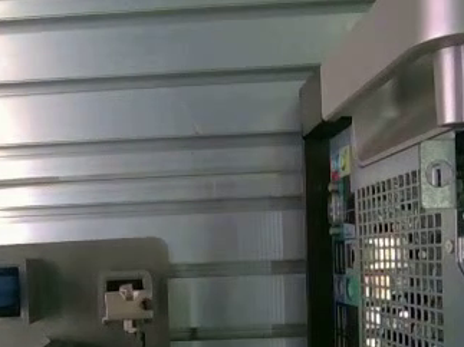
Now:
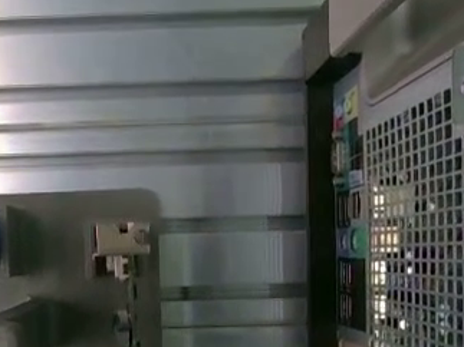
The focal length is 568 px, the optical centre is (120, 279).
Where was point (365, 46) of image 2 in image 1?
[355, 112]
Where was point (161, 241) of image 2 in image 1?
[170, 285]
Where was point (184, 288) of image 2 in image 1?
[192, 329]
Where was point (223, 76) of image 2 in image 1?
[226, 131]
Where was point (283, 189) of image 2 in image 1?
[284, 235]
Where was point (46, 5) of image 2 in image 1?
[61, 68]
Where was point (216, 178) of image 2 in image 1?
[221, 226]
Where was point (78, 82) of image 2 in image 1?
[91, 138]
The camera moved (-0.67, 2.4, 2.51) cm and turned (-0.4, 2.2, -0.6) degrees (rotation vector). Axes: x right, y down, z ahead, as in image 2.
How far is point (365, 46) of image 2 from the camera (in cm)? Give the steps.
Same point in image 1: (355, 112)
Lens distortion: small
With the camera's turn undone = (355, 112) rotated by (0.4, -2.2, 0.6) degrees = (332, 113)
Disparity in y = 113 − 46 = 67 px
Pixels from centre = 113 − 279 = -166 px
Depth = (focal length × move down − pixels from centre × move ahead) / disparity = (568 × 2.4 − (-166) × 2.51) / 67 = (1363.2 − (-416.66)) / 67 = 1779.86 / 67 = 26.6 cm
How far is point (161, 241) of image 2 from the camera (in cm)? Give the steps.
Same point in image 1: (170, 285)
Lens distortion: small
With the camera's turn undone = (170, 285) rotated by (0.4, -2.2, 0.6) degrees = (148, 281)
Disparity in y = 281 − 241 = 40 px
Pixels from centre = 281 − 279 = 2 px
Depth = (focal length × move down − pixels from centre × move ahead) / disparity = (568 × 2.4 − 2 × 2.51) / 40 = (1363.2 − 5.02) / 40 = 1358.18 / 40 = 34.0 cm
